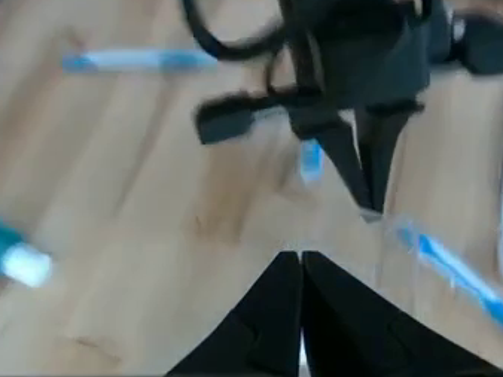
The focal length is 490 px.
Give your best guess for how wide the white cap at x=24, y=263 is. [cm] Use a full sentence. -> The breadth of the white cap at x=24, y=263 is about 3.0 centimetres.
